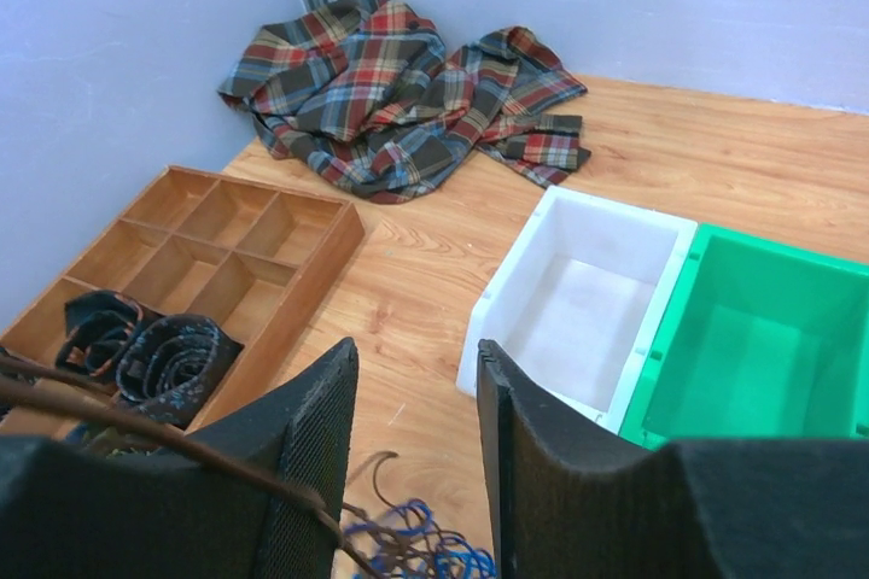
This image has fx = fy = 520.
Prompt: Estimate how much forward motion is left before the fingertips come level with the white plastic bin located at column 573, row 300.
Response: 20.4 centimeters

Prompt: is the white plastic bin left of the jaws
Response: no

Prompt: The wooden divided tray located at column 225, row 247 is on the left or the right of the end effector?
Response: left

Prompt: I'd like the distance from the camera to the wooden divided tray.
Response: 50.6 centimeters

